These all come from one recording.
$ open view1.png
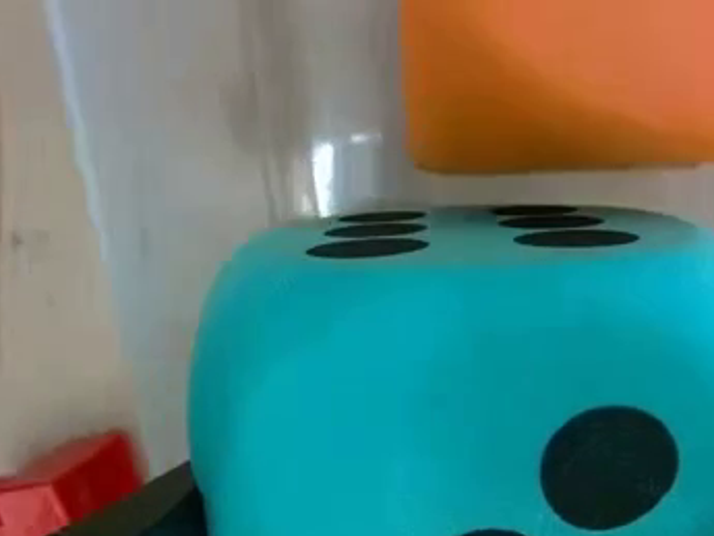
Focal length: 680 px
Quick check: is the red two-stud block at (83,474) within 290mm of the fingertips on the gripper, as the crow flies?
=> Yes
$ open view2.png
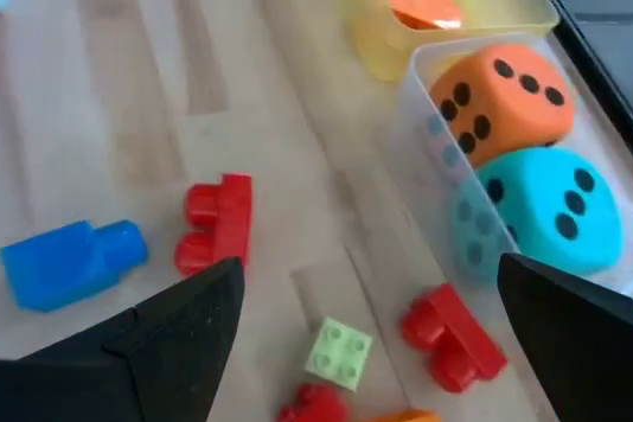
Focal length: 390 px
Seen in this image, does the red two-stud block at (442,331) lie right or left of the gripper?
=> Right
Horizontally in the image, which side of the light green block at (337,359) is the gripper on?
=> Right
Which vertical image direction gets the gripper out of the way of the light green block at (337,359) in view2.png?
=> Up
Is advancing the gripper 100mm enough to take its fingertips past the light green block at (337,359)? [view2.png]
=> Yes
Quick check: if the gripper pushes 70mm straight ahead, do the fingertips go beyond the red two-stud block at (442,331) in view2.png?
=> No
